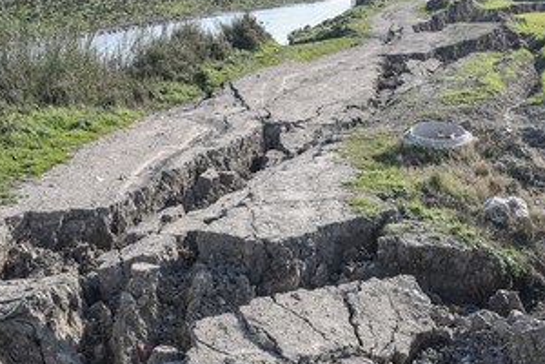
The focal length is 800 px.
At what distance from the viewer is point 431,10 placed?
36.5 metres

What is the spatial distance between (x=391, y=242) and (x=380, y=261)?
23 centimetres

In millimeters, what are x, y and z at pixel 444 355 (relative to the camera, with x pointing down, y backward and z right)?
(1371, -6188, 1359)

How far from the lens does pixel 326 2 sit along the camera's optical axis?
218 feet

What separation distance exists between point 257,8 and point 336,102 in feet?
142

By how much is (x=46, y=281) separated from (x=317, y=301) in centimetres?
225

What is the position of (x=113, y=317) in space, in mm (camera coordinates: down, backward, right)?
(1129, -6652, -1317)

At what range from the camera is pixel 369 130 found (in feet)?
40.1

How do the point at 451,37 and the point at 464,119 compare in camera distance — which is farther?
the point at 451,37

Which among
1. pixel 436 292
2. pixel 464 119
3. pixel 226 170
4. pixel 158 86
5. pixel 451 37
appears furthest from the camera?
pixel 451 37

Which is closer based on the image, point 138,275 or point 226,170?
point 138,275

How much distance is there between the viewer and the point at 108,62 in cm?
1609

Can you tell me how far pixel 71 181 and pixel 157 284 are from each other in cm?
289

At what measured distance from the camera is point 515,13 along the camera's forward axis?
36569mm

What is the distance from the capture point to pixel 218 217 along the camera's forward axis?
26.5ft

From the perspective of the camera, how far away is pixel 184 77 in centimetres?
1760

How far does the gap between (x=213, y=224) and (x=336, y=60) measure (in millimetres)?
13094

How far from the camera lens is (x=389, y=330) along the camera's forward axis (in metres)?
6.33

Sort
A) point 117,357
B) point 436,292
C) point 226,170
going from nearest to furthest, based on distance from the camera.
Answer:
point 117,357, point 436,292, point 226,170

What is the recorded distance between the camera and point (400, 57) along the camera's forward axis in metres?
20.5

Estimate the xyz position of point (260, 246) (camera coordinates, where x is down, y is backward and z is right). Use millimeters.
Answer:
(602, -7411, -105)

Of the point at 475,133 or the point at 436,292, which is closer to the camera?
the point at 436,292

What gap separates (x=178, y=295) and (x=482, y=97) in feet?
32.2
